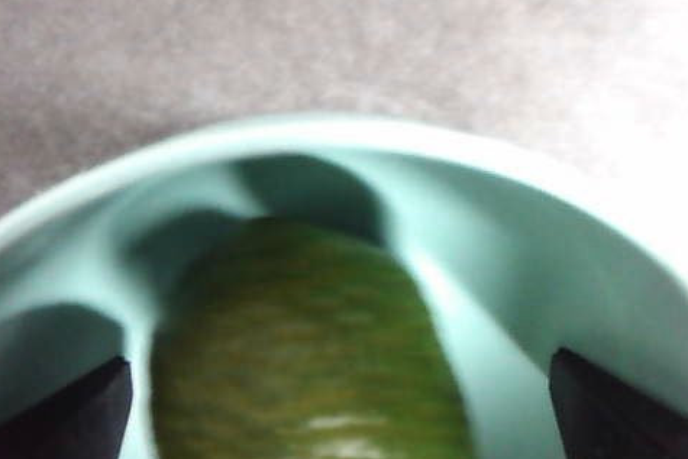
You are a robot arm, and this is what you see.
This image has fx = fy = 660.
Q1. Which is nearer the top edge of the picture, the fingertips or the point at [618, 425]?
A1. The fingertips

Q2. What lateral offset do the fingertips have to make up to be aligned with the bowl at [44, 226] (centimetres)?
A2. 5.4 centimetres to the left

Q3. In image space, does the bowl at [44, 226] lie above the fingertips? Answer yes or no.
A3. Yes

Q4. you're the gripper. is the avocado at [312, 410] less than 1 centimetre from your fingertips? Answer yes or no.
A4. No

